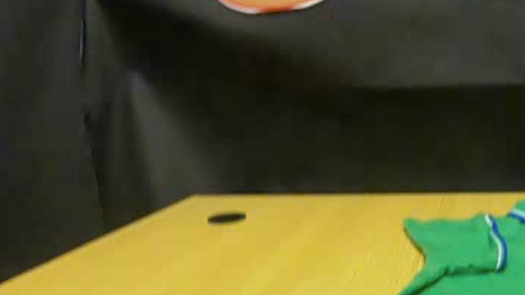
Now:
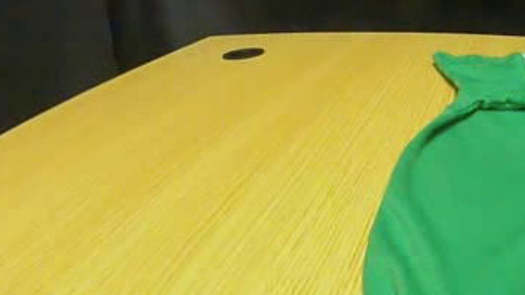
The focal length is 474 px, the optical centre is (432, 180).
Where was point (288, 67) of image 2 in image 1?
[270, 233]
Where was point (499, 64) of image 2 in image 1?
[463, 228]
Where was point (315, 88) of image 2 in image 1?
[295, 256]
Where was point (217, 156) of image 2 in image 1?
out of view
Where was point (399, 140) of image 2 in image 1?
out of view
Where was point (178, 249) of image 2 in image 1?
out of view
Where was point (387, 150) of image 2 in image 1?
out of view
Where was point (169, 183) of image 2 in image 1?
out of view
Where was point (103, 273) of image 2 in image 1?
out of view
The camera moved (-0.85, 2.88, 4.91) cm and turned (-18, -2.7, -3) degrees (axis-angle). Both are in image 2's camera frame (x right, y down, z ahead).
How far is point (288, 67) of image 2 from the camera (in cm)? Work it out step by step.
In image 1: (270, 233)
Lens distortion: too large to triangulate
Depth by eye ~ 48.2 cm
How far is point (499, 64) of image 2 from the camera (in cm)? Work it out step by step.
In image 1: (463, 228)
Lens distortion: too large to triangulate
Depth by eye ~ 45.9 cm
